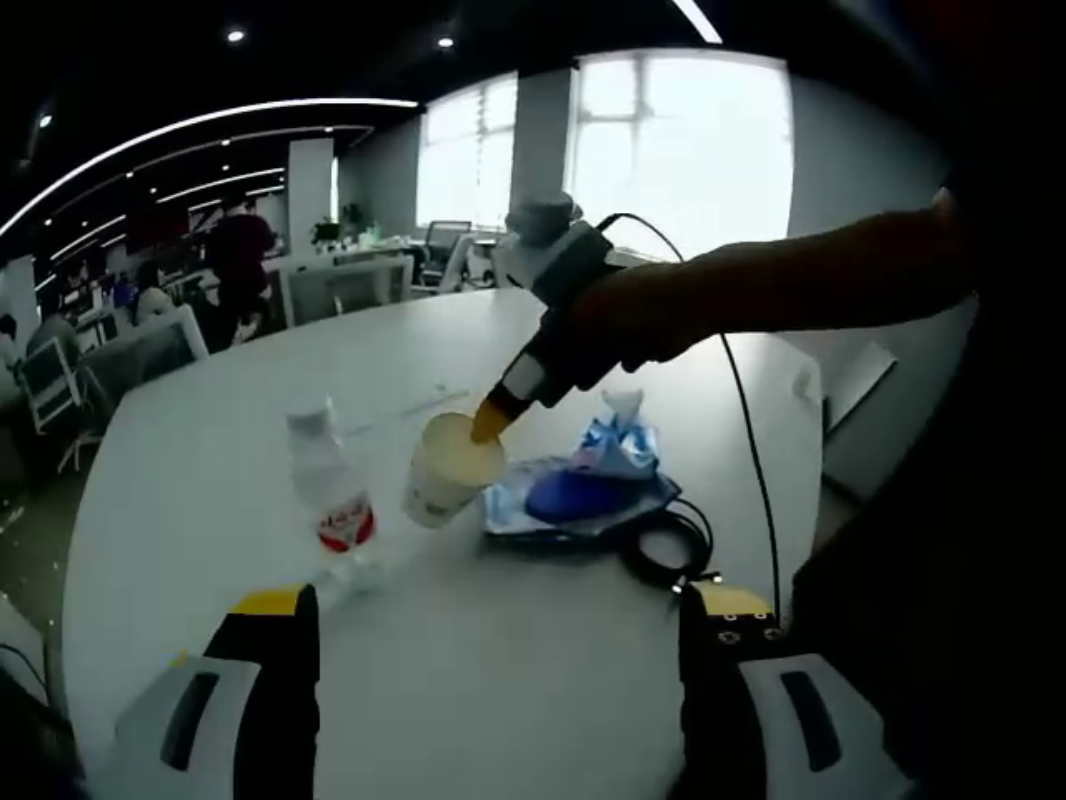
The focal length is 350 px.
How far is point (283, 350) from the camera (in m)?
0.688
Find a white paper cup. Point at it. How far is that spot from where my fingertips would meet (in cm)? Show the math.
Where the fingertips would meet: at (516, 555), depth: about 12.4 cm
White paper cup: at (453, 467), depth: about 22.6 cm
Forward = object depth - fingertip depth = 22.6 - 12.4 = 10.2 cm
Right of the fingertips: about -4.3 cm
Down from the fingertips: about -1.9 cm
Straight-line distance = sqrt(forward^2 + right^2 + down^2) = sqrt(10.2^2 + (-4.3)^2 + (-1.9)^2) = 11.2 cm
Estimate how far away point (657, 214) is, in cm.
213.3
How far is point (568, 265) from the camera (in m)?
0.194
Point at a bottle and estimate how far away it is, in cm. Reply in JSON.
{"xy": [330, 492], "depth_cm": 19.8}
